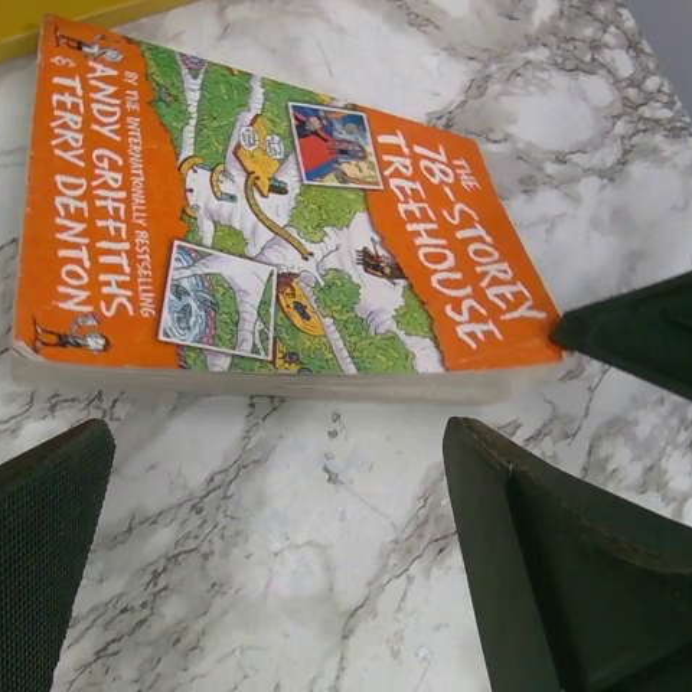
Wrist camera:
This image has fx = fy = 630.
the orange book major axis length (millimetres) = 197
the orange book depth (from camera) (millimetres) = 230
